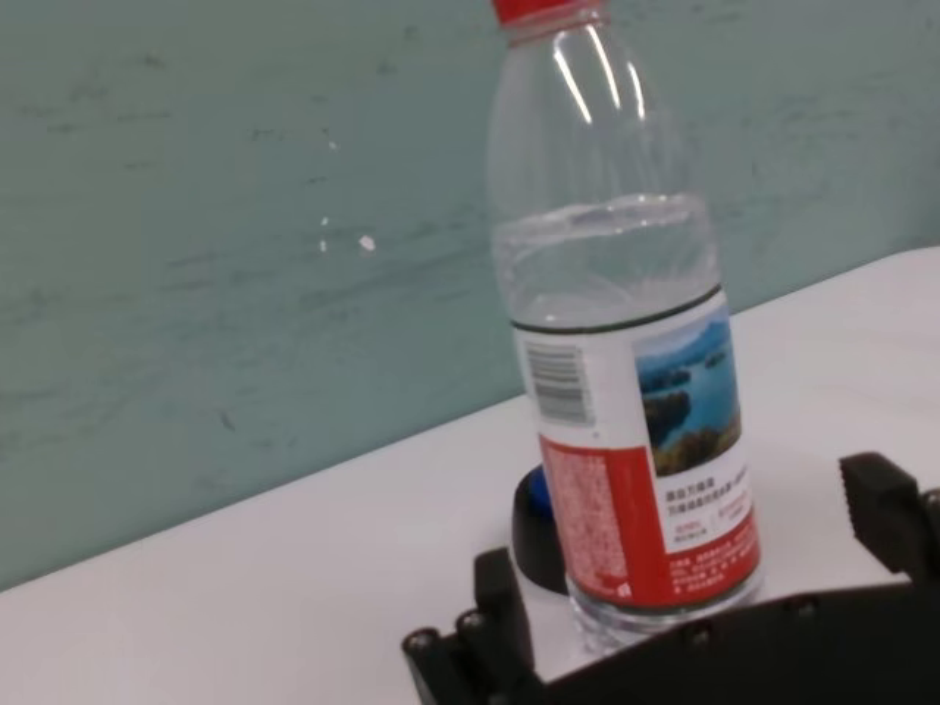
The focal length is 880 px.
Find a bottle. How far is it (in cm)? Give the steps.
Position in the image: (605, 253)
Edge pixels: (514, 333), (721, 288)
Size in pixels = √((721 − 514)² + (333 − 288)²) = 212 px
True size ≈ 6.0 cm
Distance = focal length × true size / size in pixels = 880 × 6.0 / 212 = 24.9 cm
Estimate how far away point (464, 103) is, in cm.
53.3
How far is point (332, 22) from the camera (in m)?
0.489
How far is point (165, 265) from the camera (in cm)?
47.7
